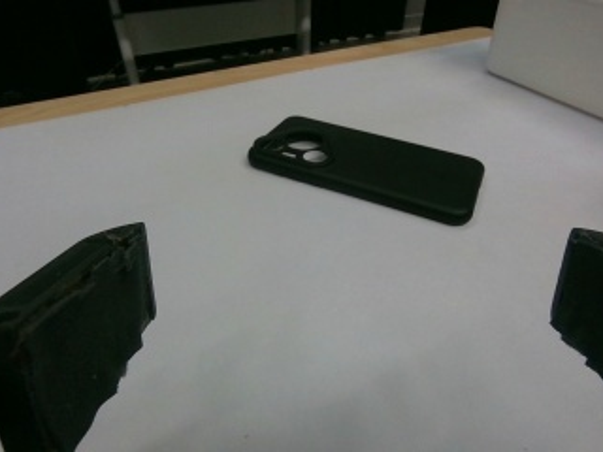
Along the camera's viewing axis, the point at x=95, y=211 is 265 millimeters out.
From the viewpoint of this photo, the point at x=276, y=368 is 183 millimeters away.
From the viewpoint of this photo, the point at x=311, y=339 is 194 millimeters away.
